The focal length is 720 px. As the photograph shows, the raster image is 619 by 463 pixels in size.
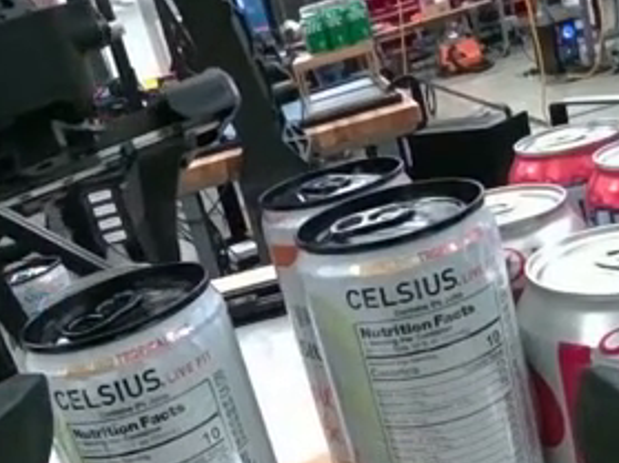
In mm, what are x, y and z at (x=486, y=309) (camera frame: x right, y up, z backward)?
(47, -21, -198)

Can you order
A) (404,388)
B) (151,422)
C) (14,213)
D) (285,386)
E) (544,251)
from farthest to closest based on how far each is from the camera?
(285,386) > (14,213) > (544,251) > (404,388) > (151,422)

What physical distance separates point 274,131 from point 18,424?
1.837 feet

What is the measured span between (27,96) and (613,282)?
0.195 meters

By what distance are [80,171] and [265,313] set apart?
0.448 metres

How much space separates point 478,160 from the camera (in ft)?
4.222

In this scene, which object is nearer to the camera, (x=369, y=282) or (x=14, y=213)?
(x=369, y=282)

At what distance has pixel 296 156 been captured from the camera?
0.648m

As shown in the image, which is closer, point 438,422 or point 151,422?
point 151,422

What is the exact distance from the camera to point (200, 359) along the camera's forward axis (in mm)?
176

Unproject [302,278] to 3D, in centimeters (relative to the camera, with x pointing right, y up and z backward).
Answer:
(-0.2, -1.3, -20.2)

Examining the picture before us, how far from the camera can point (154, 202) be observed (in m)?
0.315

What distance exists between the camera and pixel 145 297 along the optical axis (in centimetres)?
18.8

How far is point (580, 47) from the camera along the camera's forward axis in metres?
4.059

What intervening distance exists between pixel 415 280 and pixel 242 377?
5.2 cm

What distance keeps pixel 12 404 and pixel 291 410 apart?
0.459 meters

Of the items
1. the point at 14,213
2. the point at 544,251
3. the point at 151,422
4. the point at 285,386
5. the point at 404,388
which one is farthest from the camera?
the point at 285,386

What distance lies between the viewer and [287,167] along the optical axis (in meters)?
0.653

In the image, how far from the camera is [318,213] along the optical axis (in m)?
0.224

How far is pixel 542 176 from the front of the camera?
0.354m

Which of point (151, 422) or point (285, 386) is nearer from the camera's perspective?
point (151, 422)

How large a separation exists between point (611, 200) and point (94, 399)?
22.5 centimetres

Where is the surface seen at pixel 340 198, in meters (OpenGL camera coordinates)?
(0.010, 0.011, -0.243)
